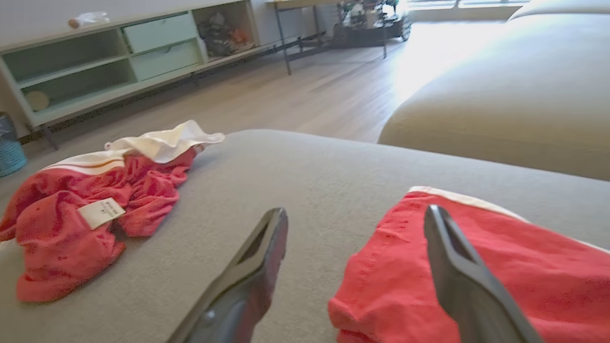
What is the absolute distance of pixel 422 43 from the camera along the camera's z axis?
2534mm

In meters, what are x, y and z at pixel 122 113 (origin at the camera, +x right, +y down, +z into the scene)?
(-1.117, -0.361, 2.244)

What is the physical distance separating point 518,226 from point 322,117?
142.6 centimetres

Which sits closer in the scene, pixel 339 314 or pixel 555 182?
pixel 339 314

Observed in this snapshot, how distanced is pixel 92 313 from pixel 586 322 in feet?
1.121

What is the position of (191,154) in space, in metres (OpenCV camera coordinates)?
(-0.150, -0.023, 0.485)

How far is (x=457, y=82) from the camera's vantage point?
689 millimetres

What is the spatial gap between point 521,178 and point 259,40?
7.974 ft

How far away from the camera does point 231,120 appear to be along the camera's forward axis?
179.5 cm

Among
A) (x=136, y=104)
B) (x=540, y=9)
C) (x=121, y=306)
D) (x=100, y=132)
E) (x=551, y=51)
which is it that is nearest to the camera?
(x=121, y=306)

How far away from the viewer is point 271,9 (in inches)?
99.11

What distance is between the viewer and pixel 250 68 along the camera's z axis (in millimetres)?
2755

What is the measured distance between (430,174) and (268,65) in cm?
256.4

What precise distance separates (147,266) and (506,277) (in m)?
0.289

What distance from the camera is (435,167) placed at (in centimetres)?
37.2

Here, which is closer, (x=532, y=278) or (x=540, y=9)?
(x=532, y=278)

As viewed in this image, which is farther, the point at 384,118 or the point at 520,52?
the point at 384,118

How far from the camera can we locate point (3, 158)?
1679 millimetres

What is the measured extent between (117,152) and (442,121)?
500 millimetres

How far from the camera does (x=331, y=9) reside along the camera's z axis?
9.634 ft

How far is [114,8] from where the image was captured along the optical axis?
82.61 inches

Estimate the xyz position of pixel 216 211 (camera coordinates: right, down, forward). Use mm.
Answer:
(-91, 42, 377)

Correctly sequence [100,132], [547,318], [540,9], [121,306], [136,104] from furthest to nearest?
[136,104], [100,132], [540,9], [121,306], [547,318]
